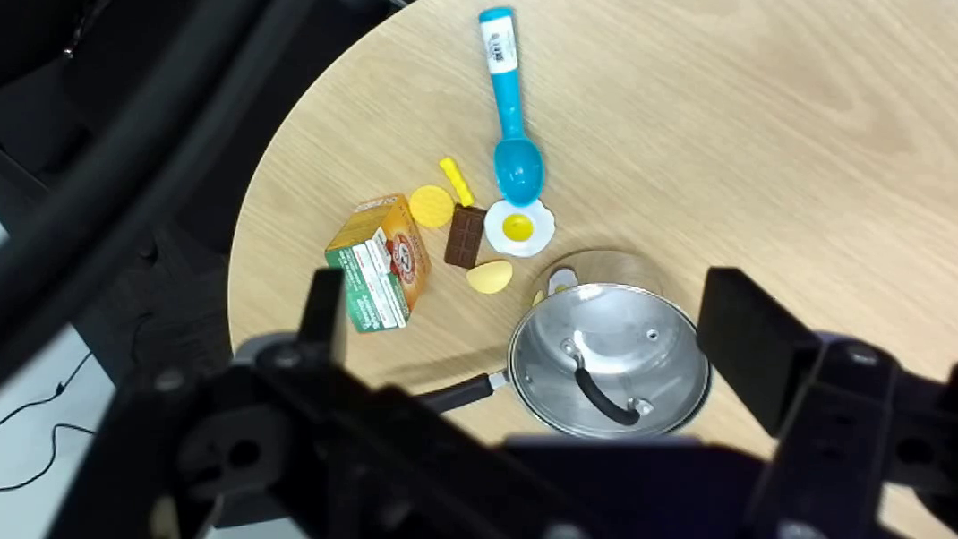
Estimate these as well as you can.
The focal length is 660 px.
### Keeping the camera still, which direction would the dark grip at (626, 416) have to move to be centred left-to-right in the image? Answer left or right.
left

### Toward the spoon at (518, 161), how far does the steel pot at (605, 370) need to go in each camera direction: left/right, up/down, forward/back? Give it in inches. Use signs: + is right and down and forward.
(-4.1, -8.4, -3.0)

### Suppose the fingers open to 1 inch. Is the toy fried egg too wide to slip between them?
Yep.

